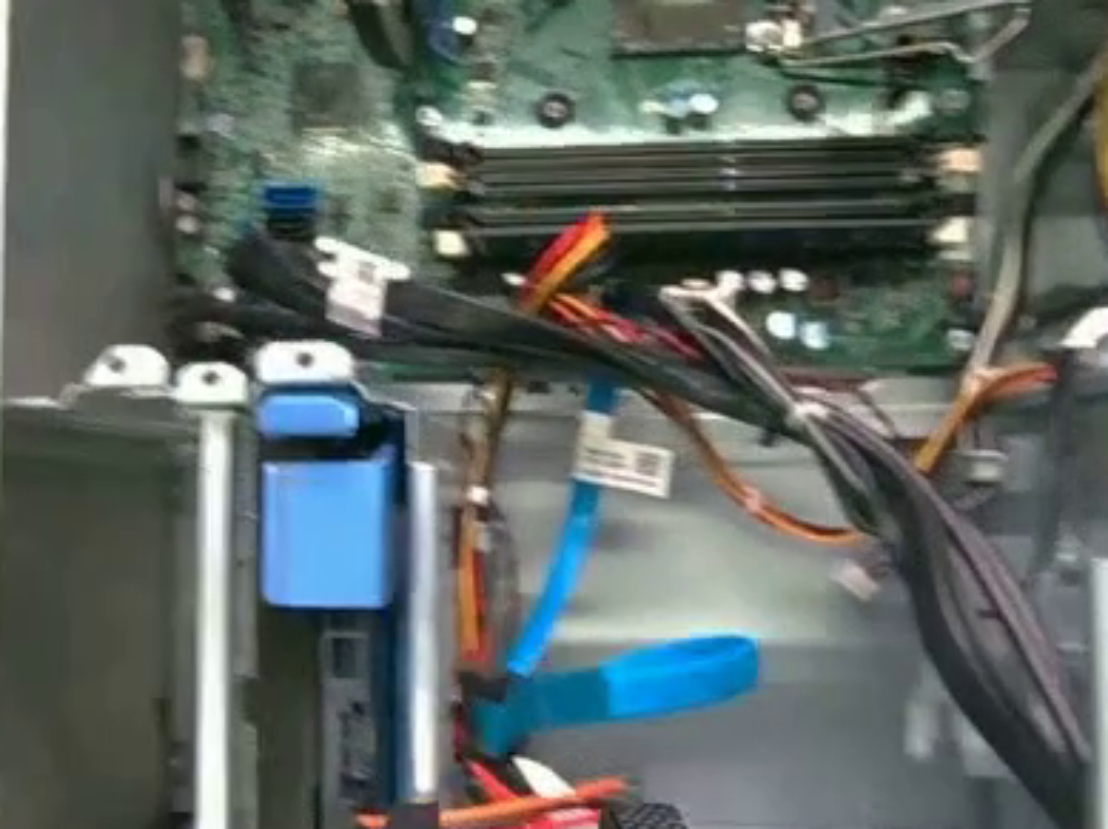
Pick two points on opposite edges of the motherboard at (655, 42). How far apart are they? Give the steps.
Physical size ≈ 24.5 cm
Endpoints: (187, 30), (996, 52)
Size in pixels = sqrt((996 - 187)^2 + (52 - 30)^2) = 809 px
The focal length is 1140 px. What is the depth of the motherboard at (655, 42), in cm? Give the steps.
Distance from the camera = focal length * physical size / size in pixels = 1140 * 24.5 / 809 = 34.5 cm
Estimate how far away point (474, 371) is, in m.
0.296
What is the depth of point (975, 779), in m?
0.336
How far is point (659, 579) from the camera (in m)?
0.352
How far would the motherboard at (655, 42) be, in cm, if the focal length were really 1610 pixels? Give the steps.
Distance from the camera = focal length * physical size / size in pixels = 1610 * 24.5 / 809 = 48.8 cm
